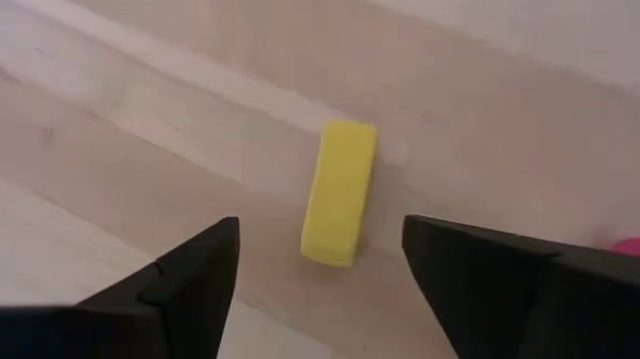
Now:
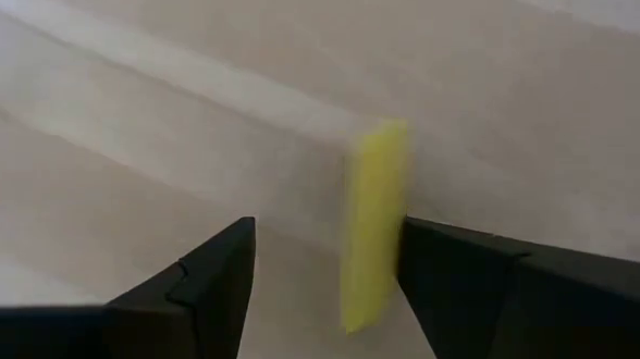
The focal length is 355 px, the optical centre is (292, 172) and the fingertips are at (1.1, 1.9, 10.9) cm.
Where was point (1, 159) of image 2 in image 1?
[86, 148]
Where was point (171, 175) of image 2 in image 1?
[210, 161]
